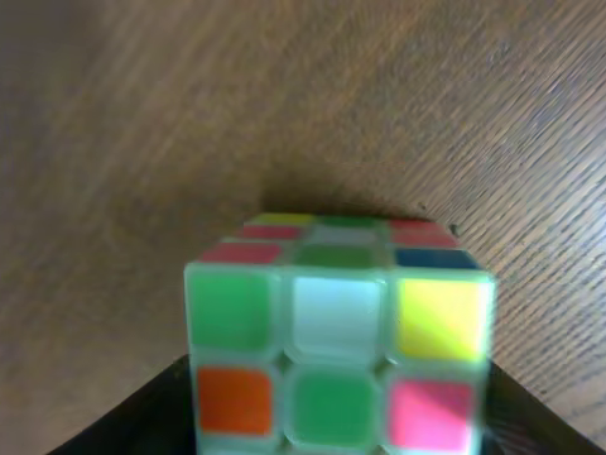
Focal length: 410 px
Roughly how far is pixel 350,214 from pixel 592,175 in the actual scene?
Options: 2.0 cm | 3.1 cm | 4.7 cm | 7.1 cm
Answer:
7.1 cm
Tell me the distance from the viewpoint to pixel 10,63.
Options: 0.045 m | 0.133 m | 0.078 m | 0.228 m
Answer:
0.133 m
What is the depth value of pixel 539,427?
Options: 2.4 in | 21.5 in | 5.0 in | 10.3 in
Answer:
2.4 in
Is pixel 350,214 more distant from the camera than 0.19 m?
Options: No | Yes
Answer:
No
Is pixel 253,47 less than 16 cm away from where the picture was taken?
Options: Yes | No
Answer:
Yes
